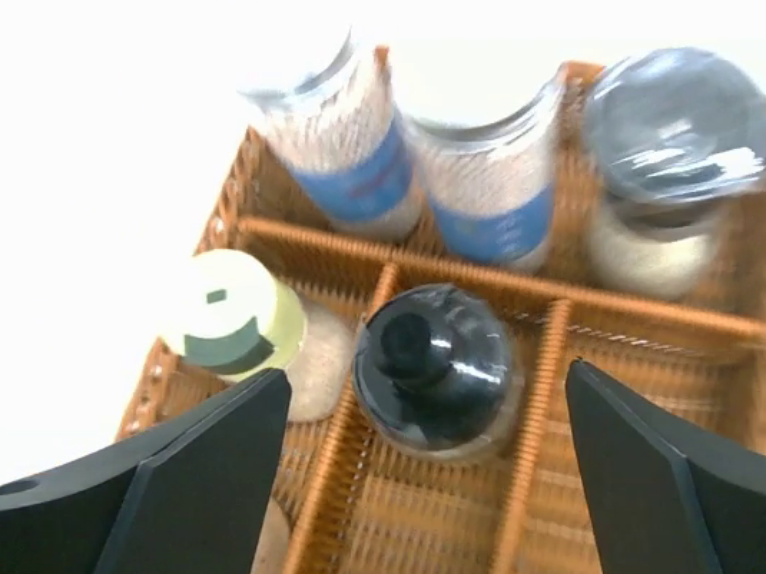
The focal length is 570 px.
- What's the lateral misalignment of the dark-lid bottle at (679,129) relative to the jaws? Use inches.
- right: 3.3 in
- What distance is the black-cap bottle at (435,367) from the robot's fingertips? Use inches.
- roughly 0.8 in
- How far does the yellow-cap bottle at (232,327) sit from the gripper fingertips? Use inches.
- roughly 3.9 in
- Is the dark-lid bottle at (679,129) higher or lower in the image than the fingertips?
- higher
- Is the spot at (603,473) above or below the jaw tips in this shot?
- below
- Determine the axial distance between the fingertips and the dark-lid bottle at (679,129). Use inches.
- roughly 3.3 in
